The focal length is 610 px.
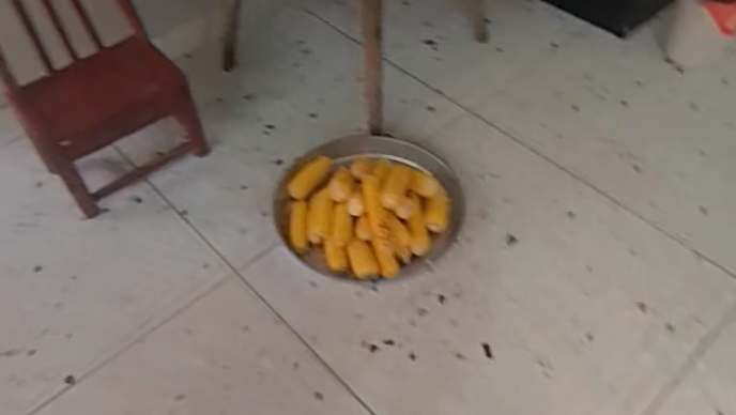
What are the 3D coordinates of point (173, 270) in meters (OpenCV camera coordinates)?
(-0.507, 0.164, 1.593)

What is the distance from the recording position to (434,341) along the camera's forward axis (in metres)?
1.399

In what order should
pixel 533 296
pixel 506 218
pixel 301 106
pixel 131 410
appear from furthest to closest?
1. pixel 301 106
2. pixel 506 218
3. pixel 533 296
4. pixel 131 410

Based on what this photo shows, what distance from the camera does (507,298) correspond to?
145.8cm

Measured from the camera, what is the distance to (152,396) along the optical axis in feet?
4.386

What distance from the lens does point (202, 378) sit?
1365mm

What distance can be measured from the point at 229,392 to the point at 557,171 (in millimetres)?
1056

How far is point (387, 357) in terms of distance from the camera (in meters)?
1.382

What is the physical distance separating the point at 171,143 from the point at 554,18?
1417mm

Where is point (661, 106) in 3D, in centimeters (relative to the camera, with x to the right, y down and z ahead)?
(92.4, -31.8, 191.7)

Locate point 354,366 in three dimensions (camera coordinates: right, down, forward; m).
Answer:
(-0.030, 0.357, 1.369)

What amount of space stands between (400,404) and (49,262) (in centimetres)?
98.5

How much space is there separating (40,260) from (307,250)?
700 mm

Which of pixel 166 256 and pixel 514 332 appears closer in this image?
pixel 514 332

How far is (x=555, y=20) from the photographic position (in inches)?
87.18

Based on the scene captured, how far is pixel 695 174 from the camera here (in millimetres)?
1714

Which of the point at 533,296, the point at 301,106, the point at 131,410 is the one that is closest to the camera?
the point at 131,410

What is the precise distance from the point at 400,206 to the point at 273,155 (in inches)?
20.17

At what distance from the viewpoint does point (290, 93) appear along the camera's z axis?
2075 millimetres

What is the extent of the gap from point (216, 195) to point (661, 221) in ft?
4.014

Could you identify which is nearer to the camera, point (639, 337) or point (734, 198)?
point (639, 337)

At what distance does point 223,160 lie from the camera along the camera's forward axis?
1871 mm

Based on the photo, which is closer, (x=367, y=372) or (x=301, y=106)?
(x=367, y=372)
